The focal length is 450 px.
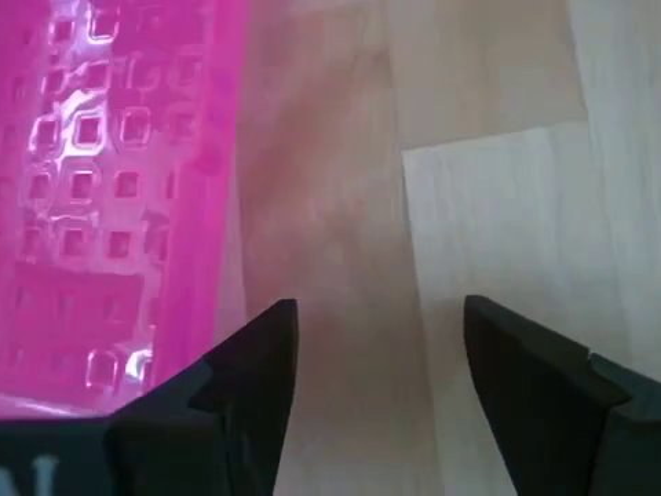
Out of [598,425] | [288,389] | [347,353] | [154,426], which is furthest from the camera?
[347,353]

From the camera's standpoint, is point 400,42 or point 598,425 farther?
point 400,42

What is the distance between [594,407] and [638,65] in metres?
0.089

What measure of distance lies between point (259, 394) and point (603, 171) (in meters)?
0.094

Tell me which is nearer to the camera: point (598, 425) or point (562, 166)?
point (598, 425)

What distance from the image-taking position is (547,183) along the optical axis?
0.108 m

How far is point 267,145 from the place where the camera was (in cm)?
12.8

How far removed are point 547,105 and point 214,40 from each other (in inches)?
3.81

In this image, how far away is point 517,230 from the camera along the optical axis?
0.108 m

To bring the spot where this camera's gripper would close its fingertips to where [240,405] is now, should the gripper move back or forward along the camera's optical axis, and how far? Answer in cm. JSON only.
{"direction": "back", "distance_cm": 4.6}

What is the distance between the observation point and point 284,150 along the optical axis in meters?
0.127

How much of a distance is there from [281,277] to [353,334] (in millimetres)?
25

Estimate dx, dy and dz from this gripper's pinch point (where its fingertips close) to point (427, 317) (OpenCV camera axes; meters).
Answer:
(0.010, -0.001, 0.002)

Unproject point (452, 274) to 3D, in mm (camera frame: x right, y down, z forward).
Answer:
(31, 7, 111)

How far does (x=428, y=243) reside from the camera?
113 mm

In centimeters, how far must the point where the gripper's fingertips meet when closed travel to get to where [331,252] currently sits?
2.4

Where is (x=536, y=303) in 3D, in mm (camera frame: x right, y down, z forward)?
(49, 13, 105)

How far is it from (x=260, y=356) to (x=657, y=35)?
0.391 feet

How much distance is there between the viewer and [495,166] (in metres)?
0.111

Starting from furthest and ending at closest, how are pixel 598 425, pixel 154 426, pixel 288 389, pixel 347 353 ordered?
pixel 347 353 → pixel 288 389 → pixel 598 425 → pixel 154 426

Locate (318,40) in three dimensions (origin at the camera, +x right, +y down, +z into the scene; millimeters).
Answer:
(-3, -60, 128)

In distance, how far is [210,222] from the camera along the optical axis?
129mm

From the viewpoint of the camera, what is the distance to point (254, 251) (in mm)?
125

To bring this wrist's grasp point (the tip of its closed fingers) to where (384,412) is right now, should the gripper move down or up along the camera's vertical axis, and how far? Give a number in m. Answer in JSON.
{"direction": "down", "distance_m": 0.023}

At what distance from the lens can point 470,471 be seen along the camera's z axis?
104mm

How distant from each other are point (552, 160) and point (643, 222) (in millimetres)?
25
